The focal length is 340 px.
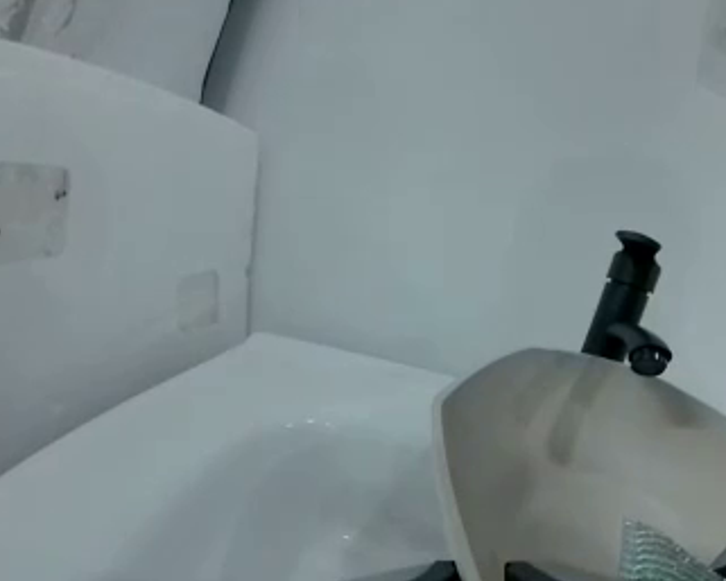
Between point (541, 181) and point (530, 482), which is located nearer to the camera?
point (530, 482)

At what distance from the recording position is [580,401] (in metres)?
0.208

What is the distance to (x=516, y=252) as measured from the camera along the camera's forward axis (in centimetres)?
35.2

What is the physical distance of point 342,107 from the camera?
0.405 m

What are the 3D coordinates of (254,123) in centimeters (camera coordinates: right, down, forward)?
(-13.7, -20.4, 43.7)

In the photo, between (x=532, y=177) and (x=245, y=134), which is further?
(x=245, y=134)

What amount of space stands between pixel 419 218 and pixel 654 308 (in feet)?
0.950

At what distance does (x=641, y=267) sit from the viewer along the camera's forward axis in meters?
0.214

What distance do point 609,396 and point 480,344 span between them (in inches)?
6.79

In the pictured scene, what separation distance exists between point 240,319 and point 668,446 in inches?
18.56

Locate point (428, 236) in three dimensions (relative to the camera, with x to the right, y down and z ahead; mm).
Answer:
(69, -61, 381)

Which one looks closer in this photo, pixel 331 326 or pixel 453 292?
pixel 453 292

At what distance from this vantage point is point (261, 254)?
17.44 inches

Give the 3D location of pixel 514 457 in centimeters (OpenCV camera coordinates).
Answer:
(9.2, 10.3, 18.1)

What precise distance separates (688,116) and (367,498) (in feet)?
1.730

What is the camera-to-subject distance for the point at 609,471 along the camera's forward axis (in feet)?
0.606

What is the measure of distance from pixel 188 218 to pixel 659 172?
0.484 meters

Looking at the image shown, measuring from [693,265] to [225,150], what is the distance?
20.82 inches

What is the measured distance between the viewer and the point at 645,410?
7.66 inches

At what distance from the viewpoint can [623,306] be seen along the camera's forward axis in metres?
0.223

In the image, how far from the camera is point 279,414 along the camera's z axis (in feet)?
0.905
